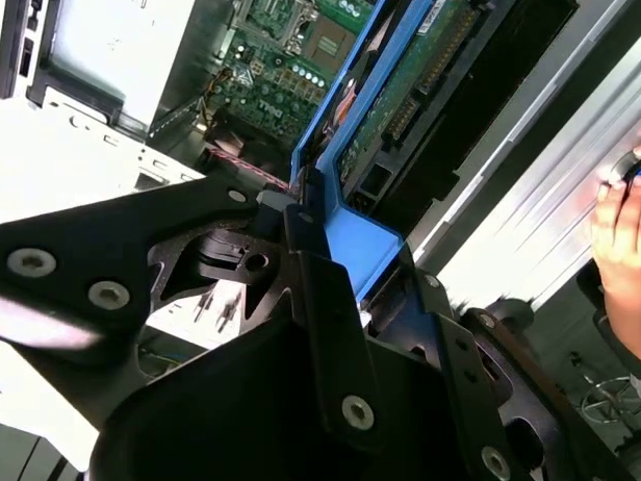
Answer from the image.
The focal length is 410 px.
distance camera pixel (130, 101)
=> The camera is 29.8 centimeters from pixel (130, 101).
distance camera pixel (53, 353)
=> The camera is 6.5 centimeters from pixel (53, 353).
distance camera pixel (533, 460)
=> The camera is 9.6 centimeters from pixel (533, 460).
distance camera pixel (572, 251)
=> The camera is 53.4 centimeters from pixel (572, 251).
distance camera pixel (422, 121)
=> The camera is 12.4 centimeters from pixel (422, 121).
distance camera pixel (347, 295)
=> The camera is 9.1 centimeters from pixel (347, 295).
